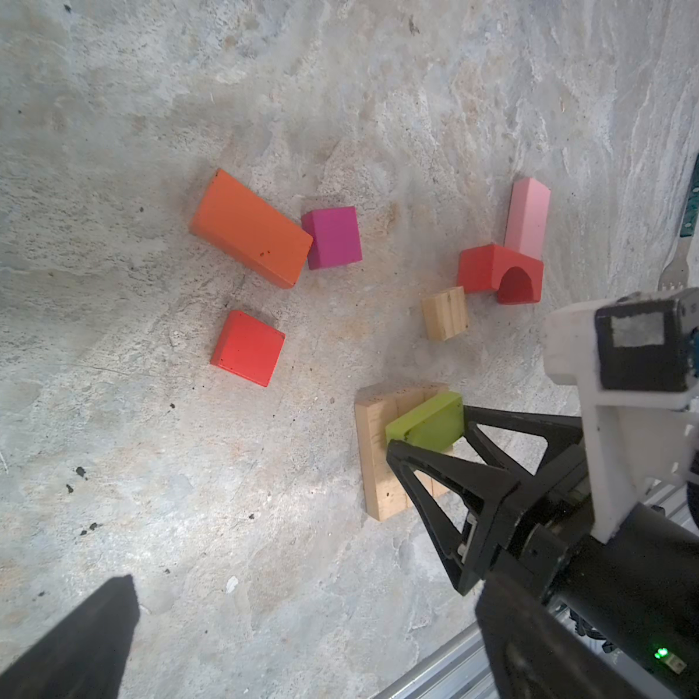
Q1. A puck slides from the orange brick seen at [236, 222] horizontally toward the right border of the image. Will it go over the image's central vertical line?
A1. yes

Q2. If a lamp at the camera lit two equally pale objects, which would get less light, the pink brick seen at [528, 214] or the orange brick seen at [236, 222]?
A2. the pink brick

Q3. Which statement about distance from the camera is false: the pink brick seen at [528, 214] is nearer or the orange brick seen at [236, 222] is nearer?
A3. the pink brick is nearer

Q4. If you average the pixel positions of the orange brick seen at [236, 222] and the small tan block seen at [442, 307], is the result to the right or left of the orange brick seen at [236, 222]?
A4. right

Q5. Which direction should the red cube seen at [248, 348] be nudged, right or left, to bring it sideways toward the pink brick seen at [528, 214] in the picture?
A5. right

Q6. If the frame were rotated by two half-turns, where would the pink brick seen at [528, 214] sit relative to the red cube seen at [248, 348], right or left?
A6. right

